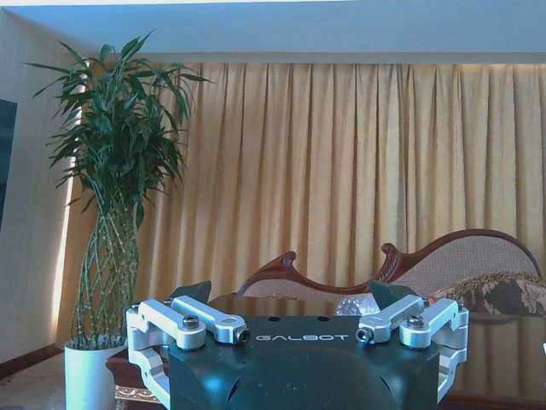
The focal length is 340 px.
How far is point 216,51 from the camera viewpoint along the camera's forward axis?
2.378 metres

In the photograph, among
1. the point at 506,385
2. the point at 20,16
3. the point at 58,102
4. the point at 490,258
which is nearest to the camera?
the point at 506,385

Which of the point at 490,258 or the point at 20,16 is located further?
the point at 20,16

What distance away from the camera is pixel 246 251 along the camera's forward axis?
2.486m

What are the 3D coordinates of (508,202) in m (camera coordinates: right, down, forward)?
(1.654, -0.043, 2.351)

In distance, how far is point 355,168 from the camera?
2476mm

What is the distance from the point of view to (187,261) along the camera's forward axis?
249.4 cm

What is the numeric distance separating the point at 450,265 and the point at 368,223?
689mm

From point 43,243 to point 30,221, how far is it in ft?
0.649

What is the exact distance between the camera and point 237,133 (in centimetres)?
258.4

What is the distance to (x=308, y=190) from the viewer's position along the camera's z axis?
8.232 ft

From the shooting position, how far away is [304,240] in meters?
2.477

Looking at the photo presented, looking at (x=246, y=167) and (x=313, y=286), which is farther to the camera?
(x=246, y=167)

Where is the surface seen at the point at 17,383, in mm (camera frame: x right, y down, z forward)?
(-1569, 1063, 2036)

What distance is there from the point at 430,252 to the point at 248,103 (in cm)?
167.4

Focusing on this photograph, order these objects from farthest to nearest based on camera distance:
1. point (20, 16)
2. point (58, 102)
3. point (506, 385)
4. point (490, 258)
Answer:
point (58, 102) > point (20, 16) > point (490, 258) > point (506, 385)

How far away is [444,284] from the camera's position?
175.1cm

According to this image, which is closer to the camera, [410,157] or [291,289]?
[291,289]

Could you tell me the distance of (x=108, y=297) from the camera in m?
1.978

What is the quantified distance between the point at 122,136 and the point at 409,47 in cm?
188.8

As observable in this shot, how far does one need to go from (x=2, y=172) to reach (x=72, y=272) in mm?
1022

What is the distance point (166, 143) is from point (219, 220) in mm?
777

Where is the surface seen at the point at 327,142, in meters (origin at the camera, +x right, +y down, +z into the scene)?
(0.392, -0.498, 2.504)
